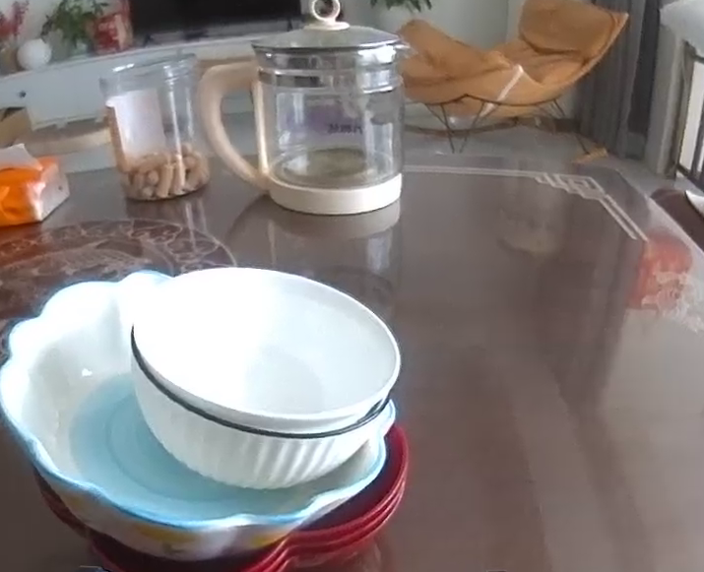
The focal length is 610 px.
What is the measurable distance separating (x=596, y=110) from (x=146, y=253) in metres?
2.558

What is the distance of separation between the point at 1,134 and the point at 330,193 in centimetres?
277.7

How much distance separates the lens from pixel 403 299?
485 millimetres

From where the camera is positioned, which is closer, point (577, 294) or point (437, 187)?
point (577, 294)

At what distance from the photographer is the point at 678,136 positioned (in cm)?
227.6

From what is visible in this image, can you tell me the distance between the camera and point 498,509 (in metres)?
0.304

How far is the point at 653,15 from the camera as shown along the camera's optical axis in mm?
2184

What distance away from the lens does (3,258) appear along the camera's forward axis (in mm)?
576

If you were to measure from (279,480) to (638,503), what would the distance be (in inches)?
8.46

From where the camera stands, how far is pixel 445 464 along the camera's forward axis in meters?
0.331

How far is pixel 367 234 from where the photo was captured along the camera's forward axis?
23.07 inches

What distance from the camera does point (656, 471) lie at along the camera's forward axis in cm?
32.6

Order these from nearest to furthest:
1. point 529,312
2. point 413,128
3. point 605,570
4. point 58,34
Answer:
1. point 605,570
2. point 529,312
3. point 413,128
4. point 58,34

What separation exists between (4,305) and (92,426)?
0.979ft

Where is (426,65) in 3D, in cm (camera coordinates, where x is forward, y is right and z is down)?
(216.3, 28.8, -83.1)

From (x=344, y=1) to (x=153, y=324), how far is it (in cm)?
300.6

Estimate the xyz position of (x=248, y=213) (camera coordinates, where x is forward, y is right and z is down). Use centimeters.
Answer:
(63.5, -10.7, -7.9)

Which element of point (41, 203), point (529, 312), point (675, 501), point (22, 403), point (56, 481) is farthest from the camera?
point (41, 203)

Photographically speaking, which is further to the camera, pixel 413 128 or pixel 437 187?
pixel 413 128

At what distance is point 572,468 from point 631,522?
0.050m

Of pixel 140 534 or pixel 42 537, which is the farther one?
pixel 42 537

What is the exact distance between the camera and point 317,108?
1.952 feet

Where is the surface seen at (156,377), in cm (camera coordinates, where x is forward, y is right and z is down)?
(21.9, -7.4, 3.3)
